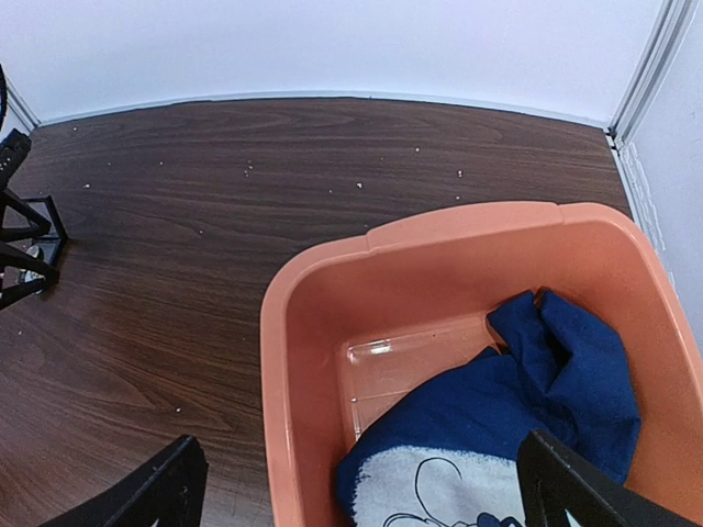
[request] Scanning the image from right to left, would you reach the clothing at <516, 401> after or before the gripper?
[reply] Before.
[request] If the clothing at <516, 401> switched sides relative to the gripper, would it end up on the camera's left?
[reply] Yes.
